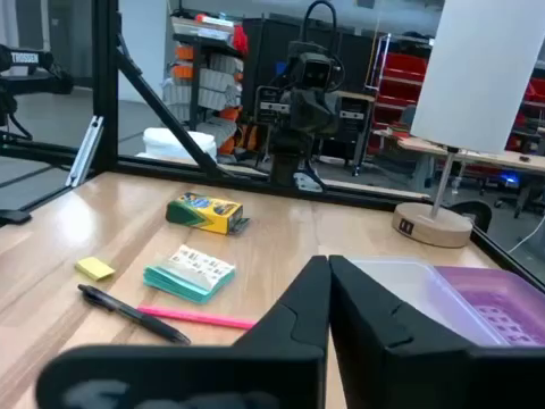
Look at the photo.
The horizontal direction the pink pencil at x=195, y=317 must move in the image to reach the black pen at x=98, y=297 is left.
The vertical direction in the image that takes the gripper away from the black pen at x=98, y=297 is up.
